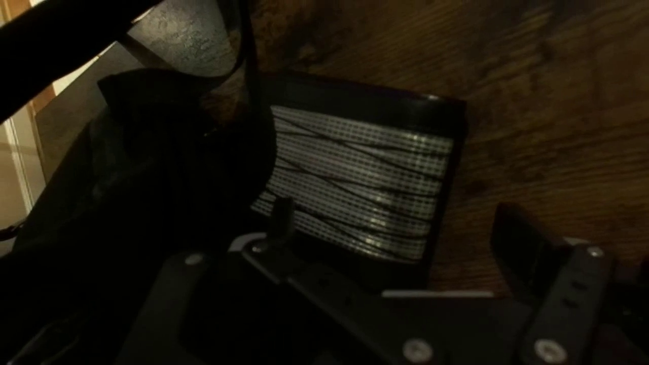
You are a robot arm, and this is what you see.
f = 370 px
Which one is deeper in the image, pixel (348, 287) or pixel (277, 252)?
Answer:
Pixel (277, 252), I'd say.
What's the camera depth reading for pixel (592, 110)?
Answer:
Estimated at 5.4 inches.
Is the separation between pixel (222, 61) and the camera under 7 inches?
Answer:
no
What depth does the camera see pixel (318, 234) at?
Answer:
Roughly 7.2 inches from the viewpoint.
